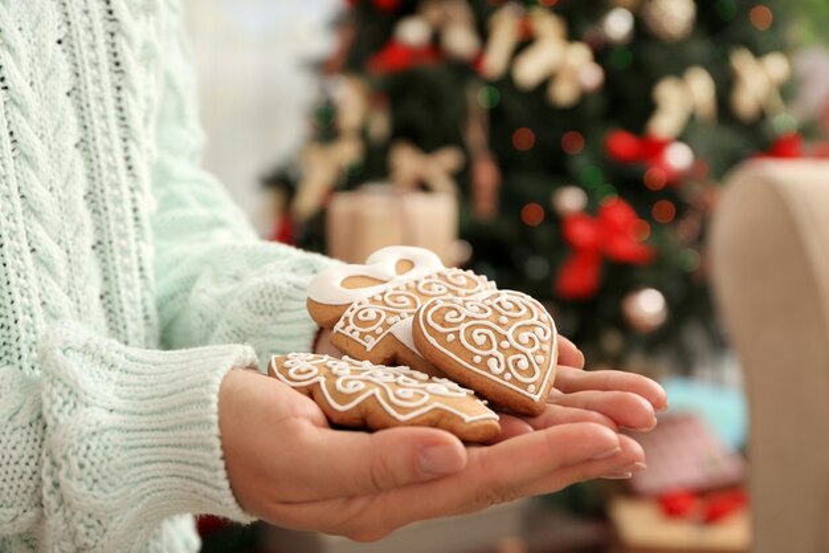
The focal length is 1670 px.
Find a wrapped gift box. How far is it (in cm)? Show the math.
Location: (391, 222)
Edge pixels: (326, 224), (457, 220)
Size in pixels = √((457 − 326)² + (224 − 220)²) = 131 px
Physical size ≈ 13.5 cm
Depth = focal length × physical size ÷ size in pixels = 1670 × 13.5 ÷ 131 = 172.1 cm
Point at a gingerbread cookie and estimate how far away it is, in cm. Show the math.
Location: (384, 395)
Edge pixels: (268, 366), (498, 425)
Size in pixels = √((498 − 268)² + (425 − 366)²) = 237 px
Physical size ≈ 9.8 cm
Depth = focal length × physical size ÷ size in pixels = 1670 × 9.8 ÷ 237 = 69.1 cm
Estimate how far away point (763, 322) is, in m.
1.252
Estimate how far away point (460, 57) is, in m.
2.023
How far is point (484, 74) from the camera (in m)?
2.029
